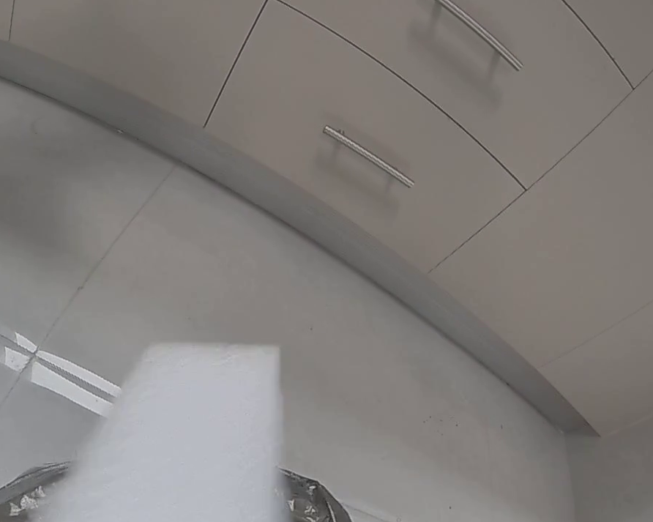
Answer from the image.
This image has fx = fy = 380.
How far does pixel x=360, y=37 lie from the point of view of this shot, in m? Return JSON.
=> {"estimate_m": 0.493}
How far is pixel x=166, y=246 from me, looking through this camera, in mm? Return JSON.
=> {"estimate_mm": 526}
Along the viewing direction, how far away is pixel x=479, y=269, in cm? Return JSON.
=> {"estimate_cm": 69.2}
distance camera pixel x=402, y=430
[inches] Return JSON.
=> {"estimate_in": 23.6}
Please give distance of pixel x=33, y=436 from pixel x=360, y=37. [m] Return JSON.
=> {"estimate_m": 0.605}
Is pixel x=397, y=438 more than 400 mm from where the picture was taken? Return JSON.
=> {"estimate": true}
